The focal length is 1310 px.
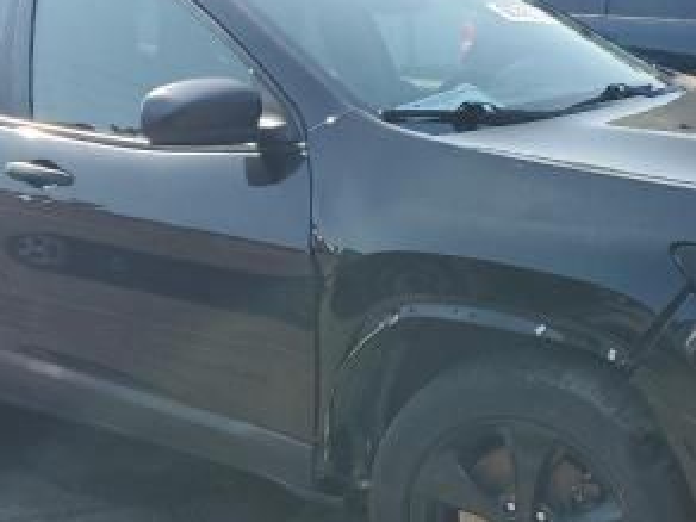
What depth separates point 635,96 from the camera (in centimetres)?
390

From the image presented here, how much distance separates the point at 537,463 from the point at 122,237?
52.8 inches

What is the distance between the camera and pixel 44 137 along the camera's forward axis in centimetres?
386

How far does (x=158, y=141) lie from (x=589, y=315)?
46.2 inches

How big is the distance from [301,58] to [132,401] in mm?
1101

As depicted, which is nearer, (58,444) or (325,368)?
(325,368)

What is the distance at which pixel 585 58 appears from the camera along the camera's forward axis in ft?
13.5

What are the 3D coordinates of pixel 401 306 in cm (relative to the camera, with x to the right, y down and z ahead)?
(13, 11, 311)

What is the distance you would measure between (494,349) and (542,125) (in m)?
0.67

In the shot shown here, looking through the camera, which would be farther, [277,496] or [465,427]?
[277,496]

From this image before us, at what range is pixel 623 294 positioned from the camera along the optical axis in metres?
2.79

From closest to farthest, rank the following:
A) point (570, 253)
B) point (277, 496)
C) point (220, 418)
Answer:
point (570, 253), point (220, 418), point (277, 496)

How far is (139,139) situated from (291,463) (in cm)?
99

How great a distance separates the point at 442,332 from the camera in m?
3.12

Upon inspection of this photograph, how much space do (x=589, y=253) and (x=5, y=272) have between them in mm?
1921

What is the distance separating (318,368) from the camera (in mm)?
3301

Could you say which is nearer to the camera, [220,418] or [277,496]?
[220,418]

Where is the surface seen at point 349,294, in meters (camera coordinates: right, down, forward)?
(0.00, 0.08, 3.19)

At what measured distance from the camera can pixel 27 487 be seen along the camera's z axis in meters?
4.54

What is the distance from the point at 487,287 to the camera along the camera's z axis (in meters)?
2.99

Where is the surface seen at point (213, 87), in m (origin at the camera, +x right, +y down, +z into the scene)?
(-0.33, -0.43, 3.25)

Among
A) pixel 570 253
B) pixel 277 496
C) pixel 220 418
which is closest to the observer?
pixel 570 253

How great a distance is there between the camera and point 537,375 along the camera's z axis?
293 cm
